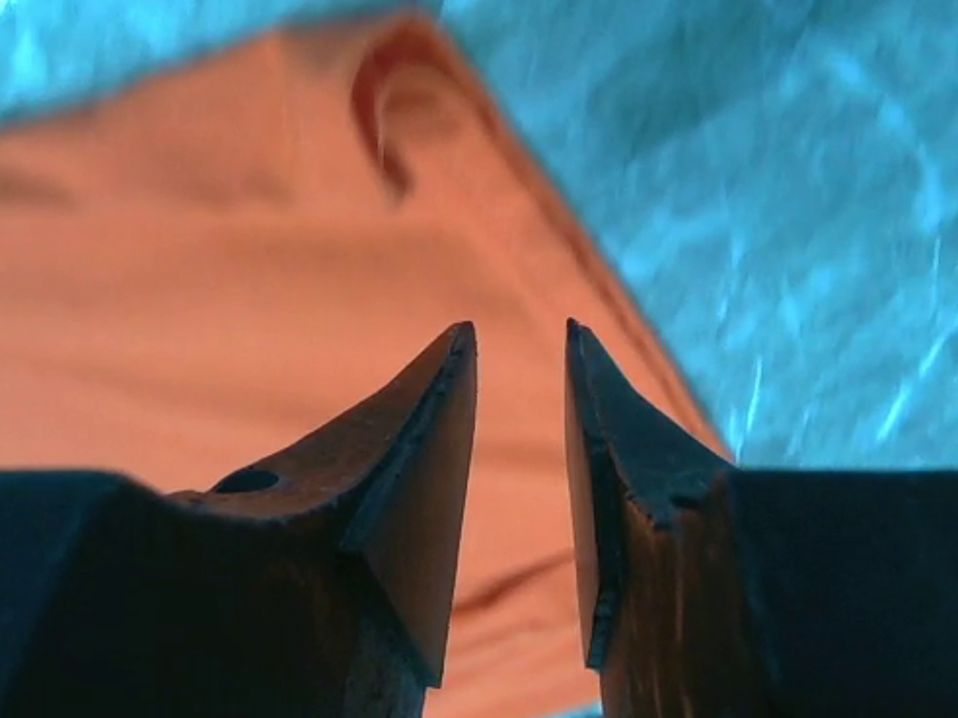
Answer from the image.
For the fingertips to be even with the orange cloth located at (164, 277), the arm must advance 1 inch.
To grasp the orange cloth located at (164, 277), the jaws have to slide left.
